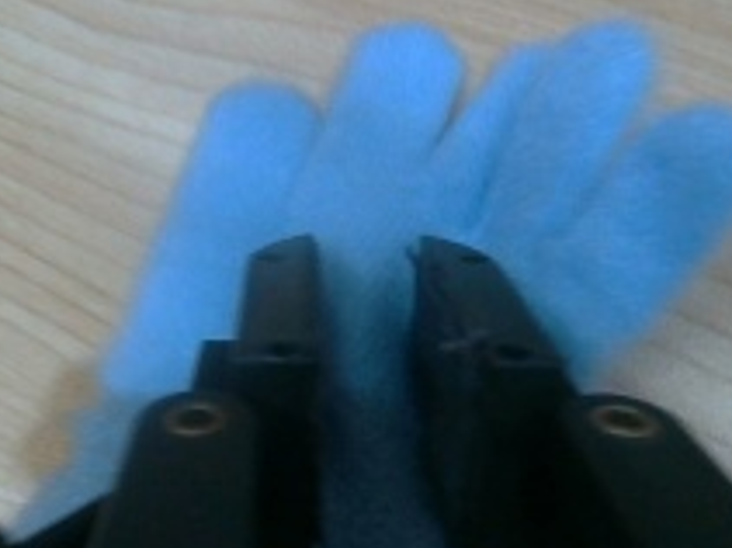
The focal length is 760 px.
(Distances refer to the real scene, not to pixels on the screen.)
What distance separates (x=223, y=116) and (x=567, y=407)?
78 millimetres

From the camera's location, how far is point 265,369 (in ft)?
0.251

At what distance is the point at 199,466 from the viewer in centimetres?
6.6

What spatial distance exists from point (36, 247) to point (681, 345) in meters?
0.105

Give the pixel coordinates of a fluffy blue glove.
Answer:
[456, 130]

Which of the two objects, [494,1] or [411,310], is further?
[494,1]

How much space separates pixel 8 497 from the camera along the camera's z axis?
4.05 inches

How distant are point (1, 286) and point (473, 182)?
8.0 centimetres

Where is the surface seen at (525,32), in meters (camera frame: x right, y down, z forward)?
(0.029, -0.044, 0.141)

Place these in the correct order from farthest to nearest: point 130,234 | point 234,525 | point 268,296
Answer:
1. point 130,234
2. point 268,296
3. point 234,525

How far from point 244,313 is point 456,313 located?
24 mm

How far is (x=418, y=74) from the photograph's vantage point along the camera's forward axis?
0.120m

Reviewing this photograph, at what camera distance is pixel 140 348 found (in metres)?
0.099

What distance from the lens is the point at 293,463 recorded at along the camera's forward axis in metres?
0.077

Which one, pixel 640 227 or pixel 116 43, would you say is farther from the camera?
pixel 116 43

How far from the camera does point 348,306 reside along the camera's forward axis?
101 millimetres

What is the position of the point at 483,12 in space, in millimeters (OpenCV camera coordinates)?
(22, -49, 143)

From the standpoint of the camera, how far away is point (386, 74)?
120 millimetres
